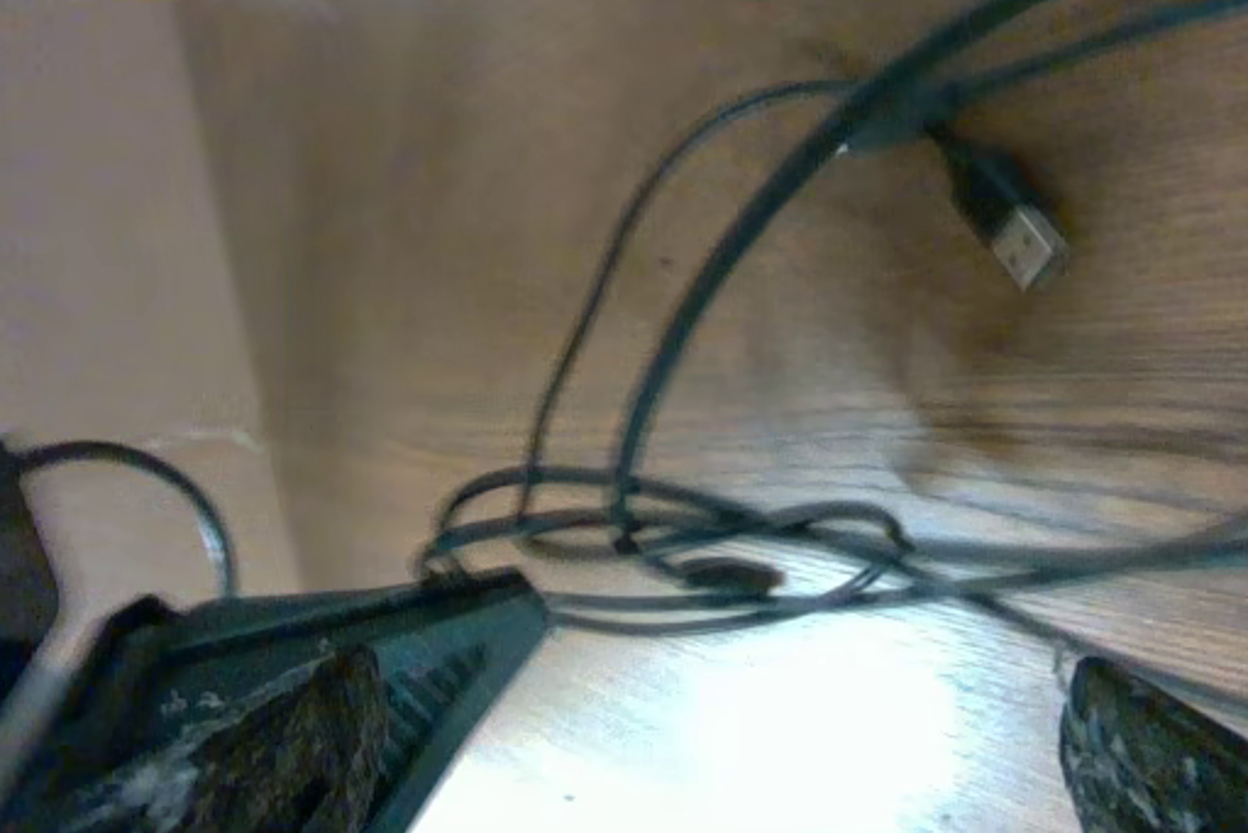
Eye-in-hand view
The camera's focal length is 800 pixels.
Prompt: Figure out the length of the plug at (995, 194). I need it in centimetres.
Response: 4.3

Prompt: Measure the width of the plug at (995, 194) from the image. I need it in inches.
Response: 0.6

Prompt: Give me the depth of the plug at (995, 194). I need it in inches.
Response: 7.2

